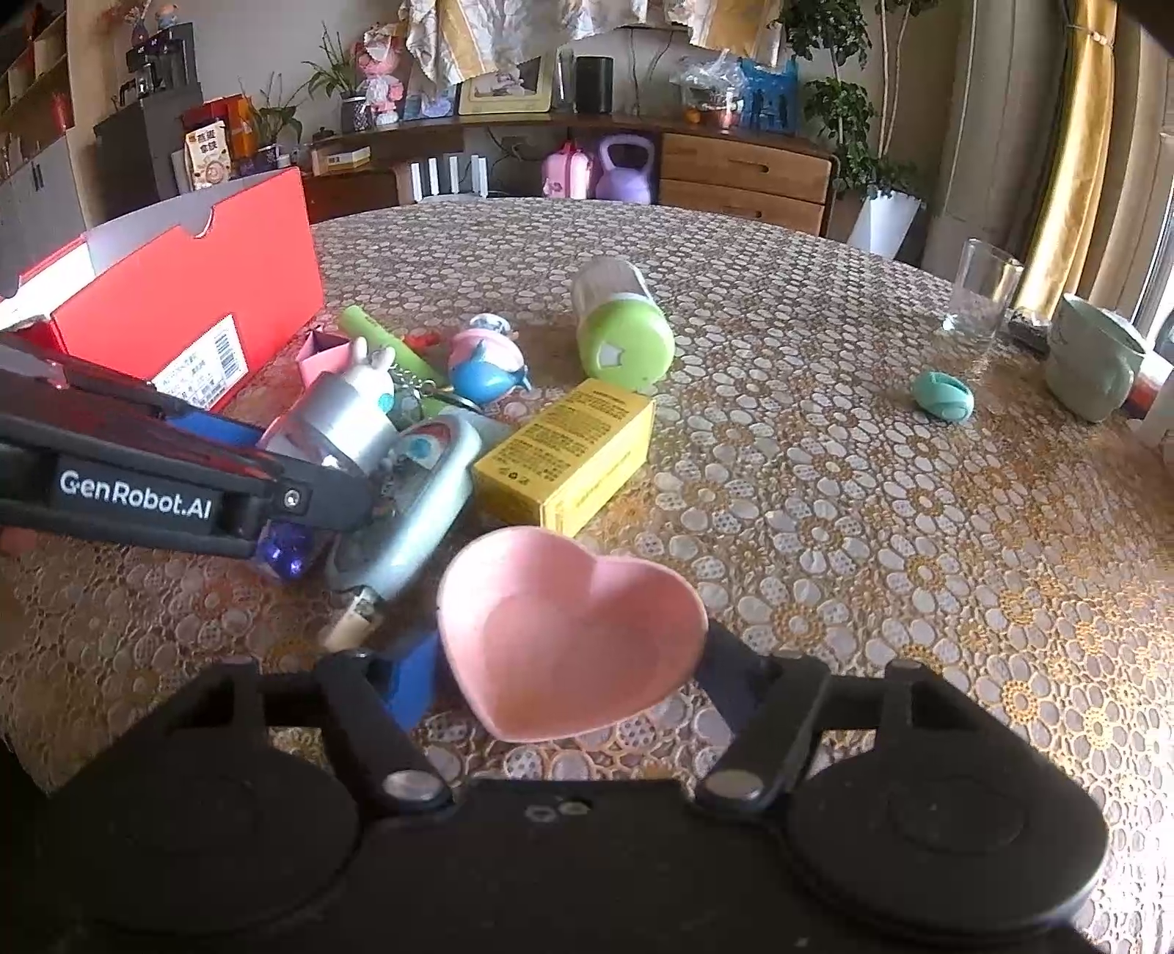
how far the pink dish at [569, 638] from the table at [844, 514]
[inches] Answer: ~5.5 inches
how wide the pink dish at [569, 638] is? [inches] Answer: Maybe 2.4 inches.
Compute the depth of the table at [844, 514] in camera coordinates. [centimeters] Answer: It's roughly 21.2 centimeters from the lens.
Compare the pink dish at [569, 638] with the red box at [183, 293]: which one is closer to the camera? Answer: The pink dish is the nearer one.
